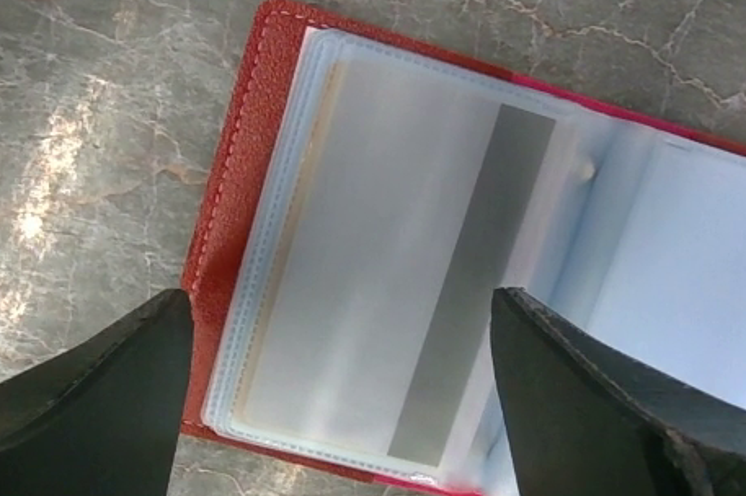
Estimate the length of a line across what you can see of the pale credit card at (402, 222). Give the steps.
Real span ≈ 8.8 cm
Edges: (334, 444), (448, 75)
Apparent span = √((448 − 334)² + (444 − 75)²) = 386 px
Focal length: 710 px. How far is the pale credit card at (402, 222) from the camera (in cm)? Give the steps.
Depth = focal length × real span / apparent span = 710 × 8.8 / 386 = 16.2 cm
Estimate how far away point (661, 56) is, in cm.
16.1
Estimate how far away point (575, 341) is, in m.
0.109
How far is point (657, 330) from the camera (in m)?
0.164
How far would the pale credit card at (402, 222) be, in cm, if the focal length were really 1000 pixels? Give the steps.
Depth = focal length × real span / apparent span = 1000 × 8.8 / 386 = 22.8 cm
